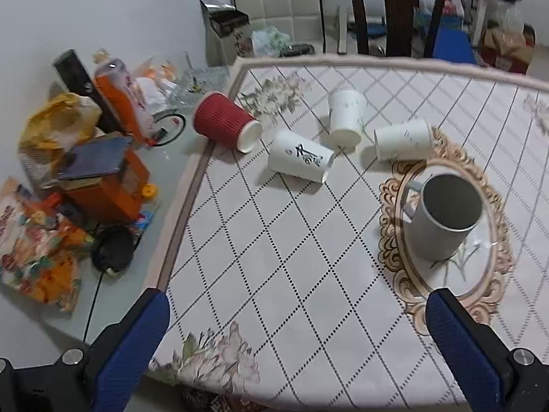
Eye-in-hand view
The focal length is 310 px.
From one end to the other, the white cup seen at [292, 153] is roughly 95 mm.
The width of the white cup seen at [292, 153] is 59 mm.
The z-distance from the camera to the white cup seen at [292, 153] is 464 mm.
